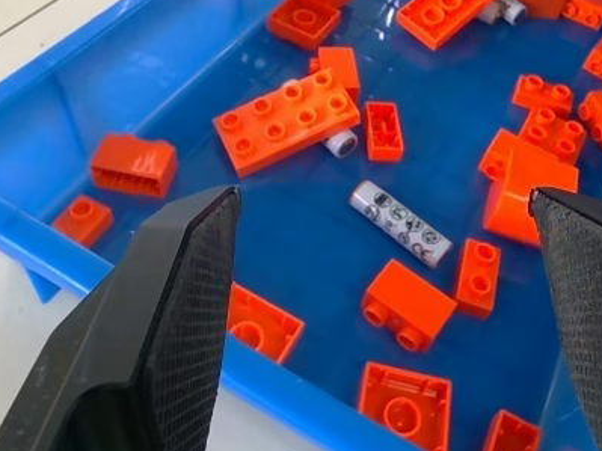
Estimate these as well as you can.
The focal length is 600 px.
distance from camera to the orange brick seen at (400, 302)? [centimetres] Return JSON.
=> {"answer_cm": 21.7}
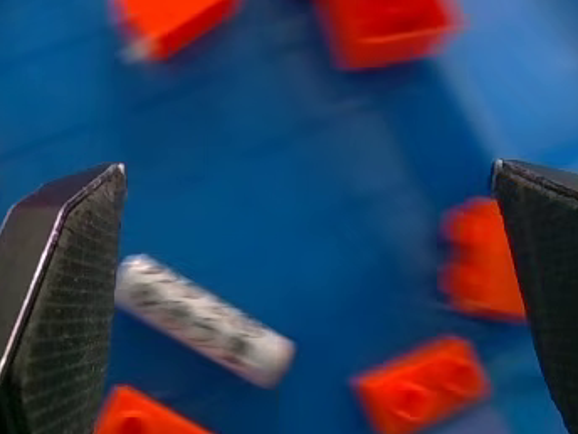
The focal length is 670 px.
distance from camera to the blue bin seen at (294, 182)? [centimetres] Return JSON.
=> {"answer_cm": 18.8}
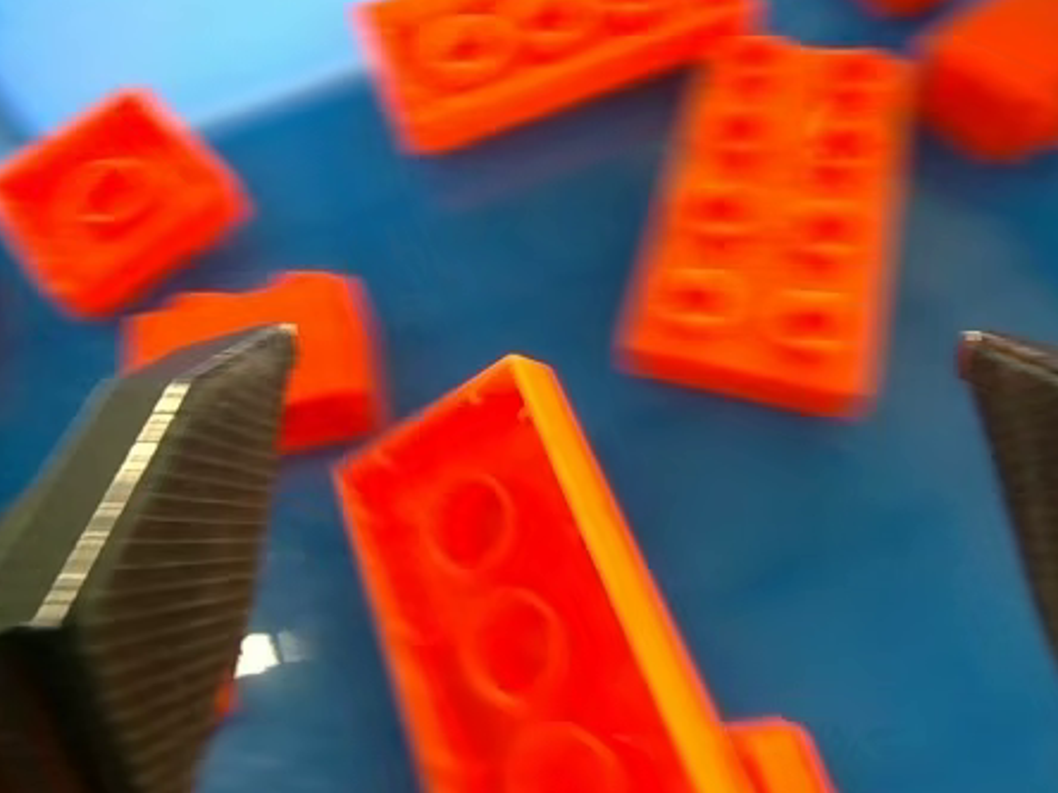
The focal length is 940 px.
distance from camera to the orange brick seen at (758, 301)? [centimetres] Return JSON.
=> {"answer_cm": 13.8}
